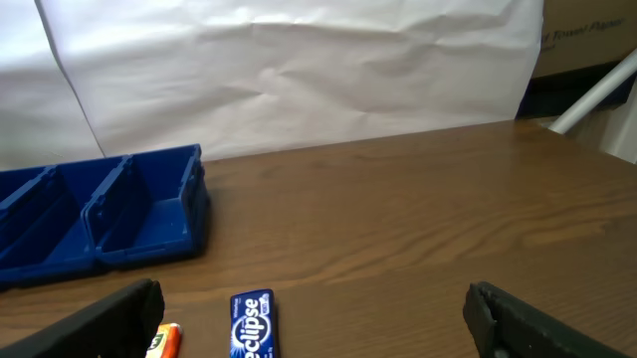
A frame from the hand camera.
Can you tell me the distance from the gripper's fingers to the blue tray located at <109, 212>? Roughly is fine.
36 centimeters
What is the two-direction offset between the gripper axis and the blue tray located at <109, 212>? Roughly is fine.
left: 24 centimeters and down: 13 centimeters
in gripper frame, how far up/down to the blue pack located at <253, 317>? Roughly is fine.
down: 16 centimeters
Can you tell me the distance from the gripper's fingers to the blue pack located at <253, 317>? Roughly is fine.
20 centimeters
